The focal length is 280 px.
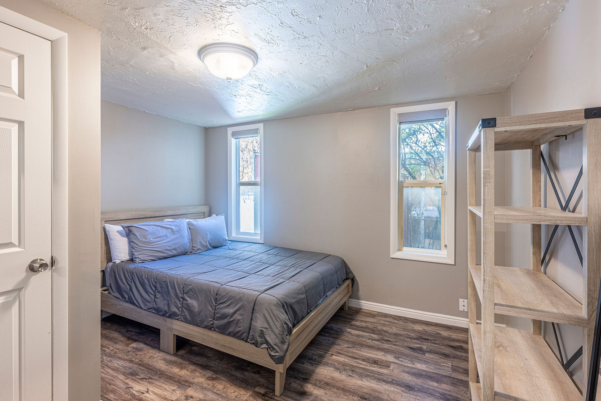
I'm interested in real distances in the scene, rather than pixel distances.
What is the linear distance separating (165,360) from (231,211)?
2310 millimetres

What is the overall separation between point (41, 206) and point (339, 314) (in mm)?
2920

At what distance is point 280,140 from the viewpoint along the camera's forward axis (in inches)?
152

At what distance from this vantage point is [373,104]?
3.24 metres

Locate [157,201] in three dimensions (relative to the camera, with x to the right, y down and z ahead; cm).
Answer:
(-192, 2, 367)

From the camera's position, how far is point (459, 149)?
301cm

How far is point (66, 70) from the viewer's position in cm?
148

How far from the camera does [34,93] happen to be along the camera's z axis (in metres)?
1.37

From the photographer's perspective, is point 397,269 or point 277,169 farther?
point 277,169

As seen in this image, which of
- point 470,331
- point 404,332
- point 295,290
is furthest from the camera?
point 404,332

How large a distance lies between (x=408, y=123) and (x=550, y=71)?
1.57 meters

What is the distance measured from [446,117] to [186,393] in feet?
11.3

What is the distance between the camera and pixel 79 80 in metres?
1.55

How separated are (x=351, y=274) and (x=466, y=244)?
1236mm

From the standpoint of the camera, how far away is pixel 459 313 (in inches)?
120

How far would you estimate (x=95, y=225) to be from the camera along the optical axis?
5.42 feet

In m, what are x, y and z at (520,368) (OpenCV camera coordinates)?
(1.00, 0.77, 1.37)

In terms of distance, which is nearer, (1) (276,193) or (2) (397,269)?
(2) (397,269)

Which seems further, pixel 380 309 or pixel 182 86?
pixel 380 309

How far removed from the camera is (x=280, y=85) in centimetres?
262

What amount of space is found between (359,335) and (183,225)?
7.66 ft

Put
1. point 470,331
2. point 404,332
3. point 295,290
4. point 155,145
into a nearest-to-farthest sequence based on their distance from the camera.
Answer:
point 470,331 → point 295,290 → point 404,332 → point 155,145

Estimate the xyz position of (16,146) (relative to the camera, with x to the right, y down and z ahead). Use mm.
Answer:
(-1421, -271, 1323)
